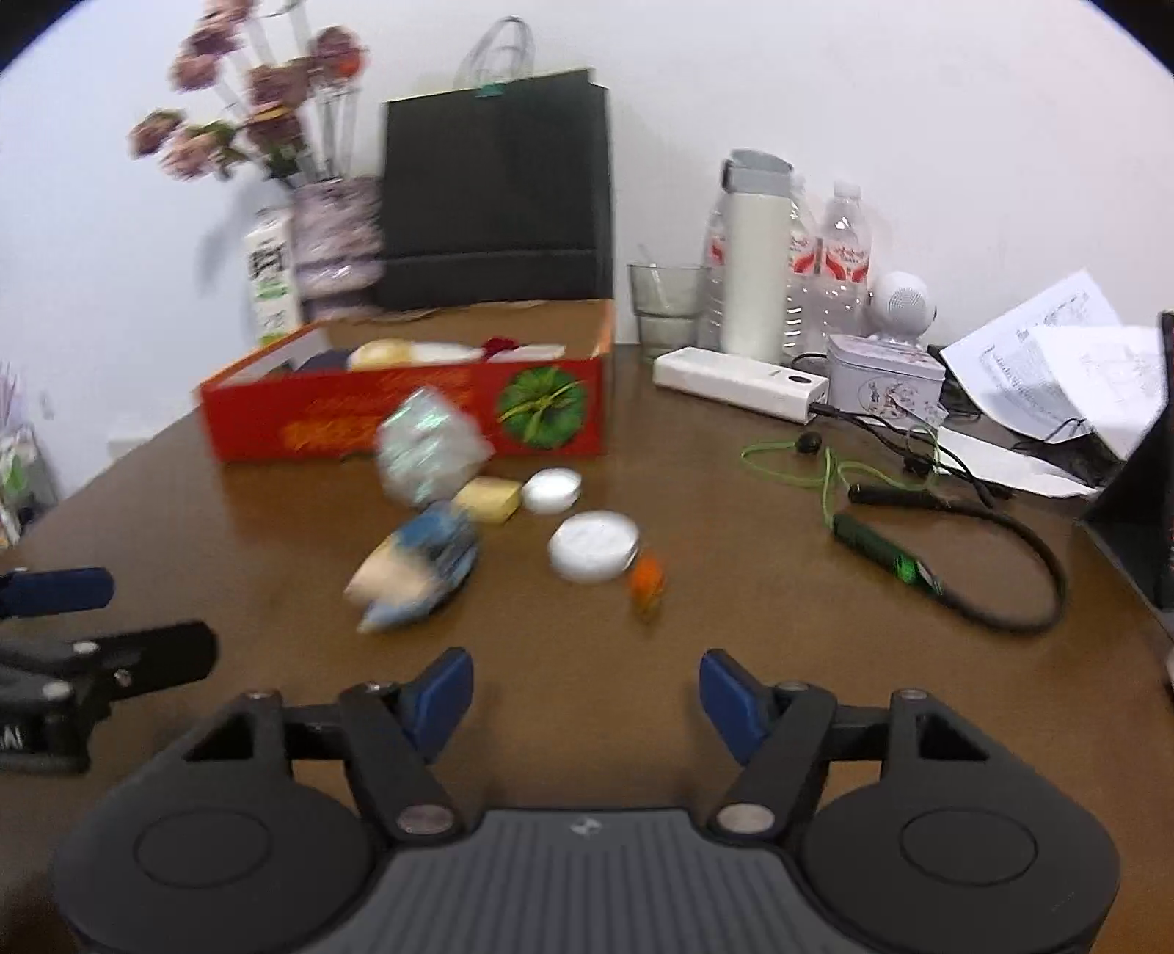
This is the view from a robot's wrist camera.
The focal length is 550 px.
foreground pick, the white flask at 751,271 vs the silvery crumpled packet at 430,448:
silvery crumpled packet
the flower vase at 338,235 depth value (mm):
522
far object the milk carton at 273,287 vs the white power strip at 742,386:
milk carton
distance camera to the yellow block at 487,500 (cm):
29.9
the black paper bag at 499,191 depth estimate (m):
0.485
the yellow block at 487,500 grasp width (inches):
1.5
